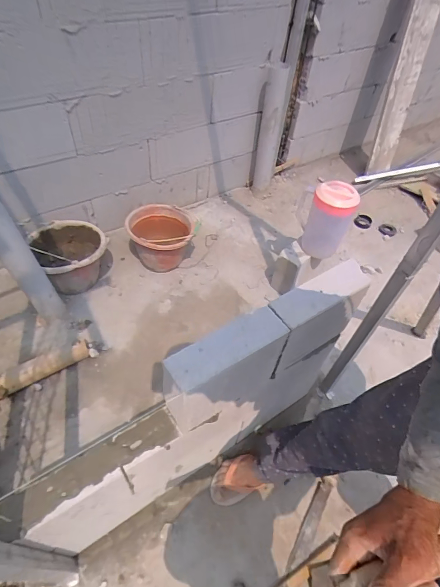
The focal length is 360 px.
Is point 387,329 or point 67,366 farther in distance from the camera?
point 387,329

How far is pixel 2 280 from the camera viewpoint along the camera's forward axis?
1.538 m

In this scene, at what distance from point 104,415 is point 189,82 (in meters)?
1.342

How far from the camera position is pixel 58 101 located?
3.977 ft

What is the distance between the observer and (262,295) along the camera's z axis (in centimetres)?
160.5

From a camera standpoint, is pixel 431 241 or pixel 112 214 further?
pixel 112 214

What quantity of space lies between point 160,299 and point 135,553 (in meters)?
0.878

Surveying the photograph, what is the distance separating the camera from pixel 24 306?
1.470 meters

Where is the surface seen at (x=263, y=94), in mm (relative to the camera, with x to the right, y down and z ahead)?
(216, -988, 1776)

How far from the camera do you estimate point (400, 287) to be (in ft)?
2.685

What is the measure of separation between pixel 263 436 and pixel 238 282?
0.688m

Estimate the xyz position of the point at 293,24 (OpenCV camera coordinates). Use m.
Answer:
(0.341, -1.249, 1.661)

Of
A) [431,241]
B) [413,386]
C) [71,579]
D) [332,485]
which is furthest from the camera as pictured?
[332,485]

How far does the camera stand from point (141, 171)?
1.665 metres

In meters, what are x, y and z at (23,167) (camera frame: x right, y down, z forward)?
(-0.733, -0.471, 1.334)

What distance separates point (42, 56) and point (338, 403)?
1.492m

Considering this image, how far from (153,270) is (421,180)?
1923mm

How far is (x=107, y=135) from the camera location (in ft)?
4.728

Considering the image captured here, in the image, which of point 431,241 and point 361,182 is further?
point 361,182

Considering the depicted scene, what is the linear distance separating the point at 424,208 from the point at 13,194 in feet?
7.209

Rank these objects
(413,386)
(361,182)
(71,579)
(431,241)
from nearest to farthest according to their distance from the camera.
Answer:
(413,386)
(431,241)
(71,579)
(361,182)

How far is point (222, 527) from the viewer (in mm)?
1000

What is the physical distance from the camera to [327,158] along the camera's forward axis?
2466mm
